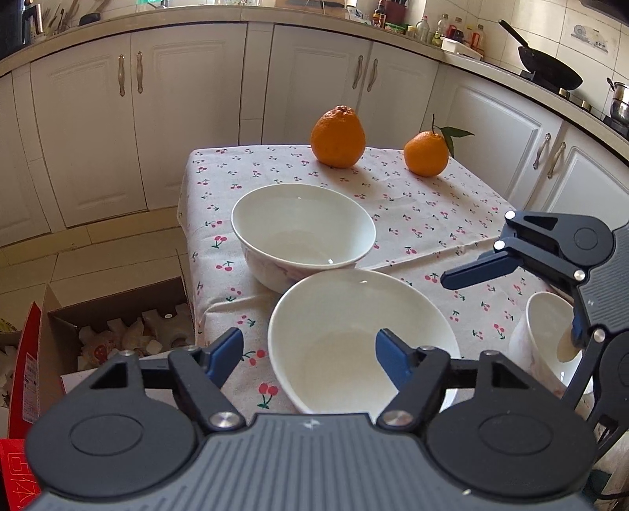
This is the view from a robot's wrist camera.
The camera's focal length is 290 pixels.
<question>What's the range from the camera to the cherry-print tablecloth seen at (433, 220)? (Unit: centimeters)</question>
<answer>36.1 cm.</answer>
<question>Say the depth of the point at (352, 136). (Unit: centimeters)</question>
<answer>38.1 cm.</answer>
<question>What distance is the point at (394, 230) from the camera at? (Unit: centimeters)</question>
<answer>32.7 cm.</answer>
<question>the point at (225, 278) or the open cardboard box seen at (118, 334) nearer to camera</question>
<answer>The point at (225, 278).</answer>
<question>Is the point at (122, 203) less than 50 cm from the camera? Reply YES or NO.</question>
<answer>NO.</answer>
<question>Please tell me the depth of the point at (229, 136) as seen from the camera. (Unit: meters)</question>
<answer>0.939 m.</answer>
